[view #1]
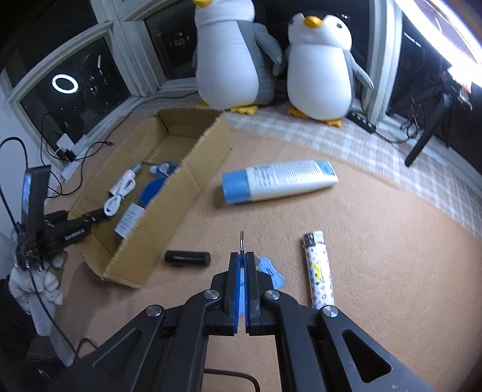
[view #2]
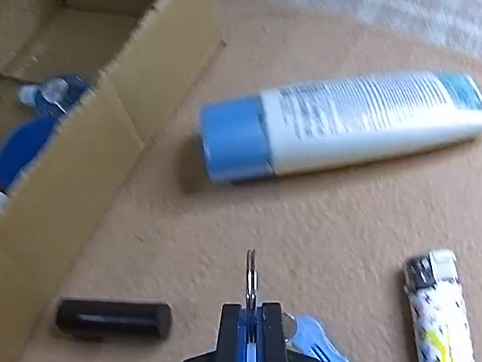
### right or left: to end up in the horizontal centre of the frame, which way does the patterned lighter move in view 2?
Left.

